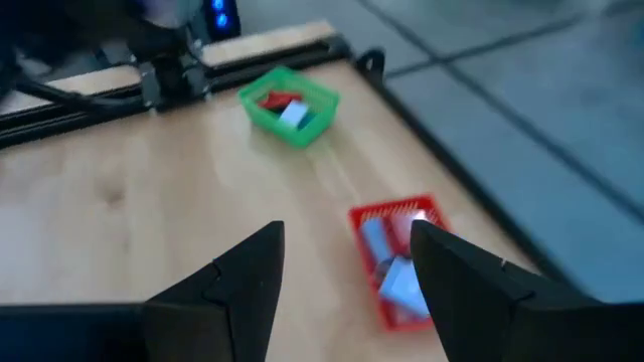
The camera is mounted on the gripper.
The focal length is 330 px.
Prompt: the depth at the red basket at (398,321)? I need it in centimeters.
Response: The depth is 35.8 centimeters.

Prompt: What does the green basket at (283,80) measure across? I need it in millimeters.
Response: That'd be about 163 millimeters.

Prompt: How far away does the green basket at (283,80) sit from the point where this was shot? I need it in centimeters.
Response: That's 62.0 centimeters.

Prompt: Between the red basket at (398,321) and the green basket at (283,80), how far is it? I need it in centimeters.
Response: They're about 46.0 centimeters apart.

